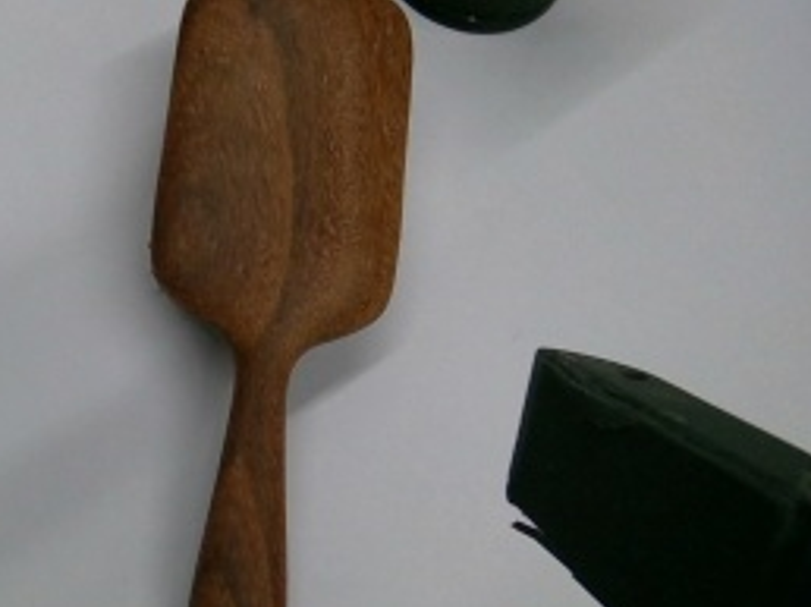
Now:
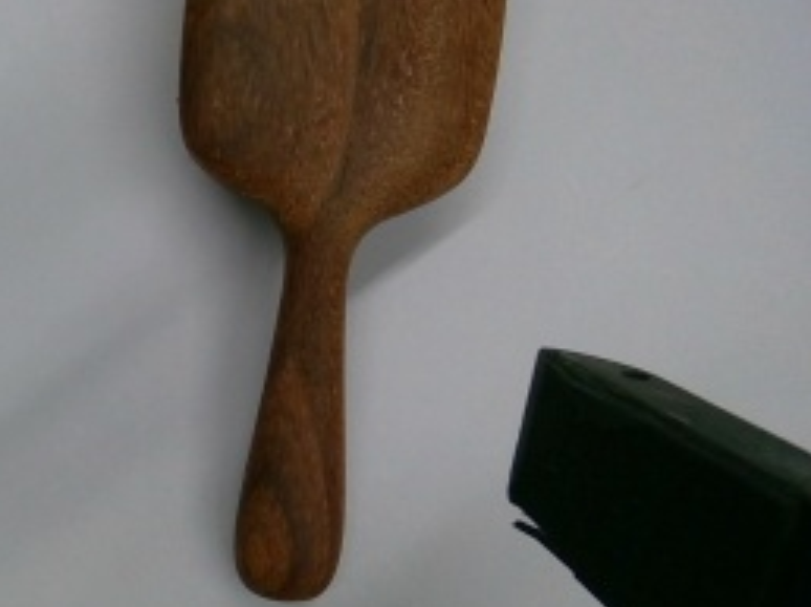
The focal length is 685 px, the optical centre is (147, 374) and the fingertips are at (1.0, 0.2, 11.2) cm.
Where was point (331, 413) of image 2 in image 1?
[275, 507]
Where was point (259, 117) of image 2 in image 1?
[215, 257]
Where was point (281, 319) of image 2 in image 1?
[230, 423]
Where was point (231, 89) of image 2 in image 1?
[193, 234]
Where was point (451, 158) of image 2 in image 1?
[367, 298]
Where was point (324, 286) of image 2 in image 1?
[267, 395]
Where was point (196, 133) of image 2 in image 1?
[164, 267]
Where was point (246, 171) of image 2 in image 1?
[204, 298]
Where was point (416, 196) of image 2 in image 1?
[341, 326]
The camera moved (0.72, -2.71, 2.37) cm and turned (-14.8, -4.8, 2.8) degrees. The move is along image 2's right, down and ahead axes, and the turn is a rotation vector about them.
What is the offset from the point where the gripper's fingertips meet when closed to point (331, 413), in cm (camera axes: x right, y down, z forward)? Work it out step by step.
Same point in image 1: (275, 507)
Lens distortion: small
Without the rotation = (275, 507) rotated by (14.8, 4.8, -2.8) degrees = (335, 321)
Parallax in y = 321 - 413 = -92 px
Pixels from centre = 321 - 374 = -53 px
Depth = (focal length * move down - pixels from centre * move ahead) / parallax = (685 * (-2.71) - (-53) * 2.37) / (-92) = (-1856.35 - (-125.61)) / (-92) = -1730.74 / (-92) = 18.8 cm
Right of the camera = (x - centre x) * depth / focal length = (331 - 147) * 18.8 / 685 = 5.0 cm
Down from the camera = (y - centre y) * depth / focal length = (413 - 374) * 18.8 / 685 = 1.1 cm
Offset = (right, down, depth) - fingertips = (5.0, 1.1, 18.8) - (1.0, 0.2, 11.2) = (4.0, 0.9, 7.6) cm
Would closing now pinch that exact spot? no
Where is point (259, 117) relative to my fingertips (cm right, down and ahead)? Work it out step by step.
Same point in image 1: (215, 257)
Lens distortion: small
Without the rotation = (215, 257) rotated by (14.8, 4.8, -2.8) degrees = (271, 54)
Parallax in y = 54 - 117 = -63 px
Pixels from centre = 54 - 374 = -320 px
Depth = (focal length * move down - pixels from centre * move ahead) / parallax = (685 * (-2.71) - (-320) * 2.37) / (-63) = (-1856.35 - (-758.4)) / (-63) = -1097.95 / (-63) = 17.4 cm
Right of the camera = (x - centre x) * depth / focal length = (259 - 147) * 17.4 / 685 = 2.8 cm
Down from the camera = (y - centre y) * depth / focal length = (117 - 374) * 17.4 / 685 = -6.5 cm
Offset = (right, down, depth) - fingertips = (2.8, -6.5, 17.4) - (1.0, 0.2, 11.2) = (1.8, -6.7, 6.2) cm
Would closing now pinch that exact spot? no
